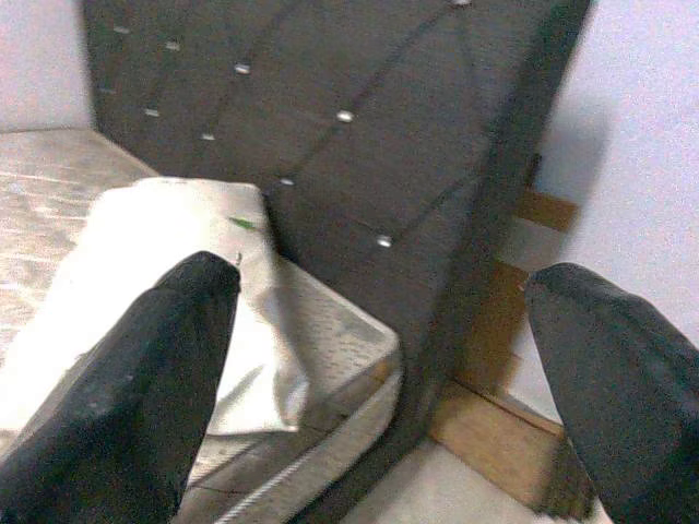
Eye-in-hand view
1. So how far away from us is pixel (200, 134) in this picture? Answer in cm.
102.9 cm.
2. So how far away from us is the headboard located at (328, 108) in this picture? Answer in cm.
76.6 cm.
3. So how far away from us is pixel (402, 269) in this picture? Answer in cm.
74.9 cm.
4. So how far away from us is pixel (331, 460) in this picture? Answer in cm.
68.9 cm.
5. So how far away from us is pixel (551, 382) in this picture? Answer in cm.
9.5 cm.
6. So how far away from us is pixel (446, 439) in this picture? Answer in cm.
104.1 cm.
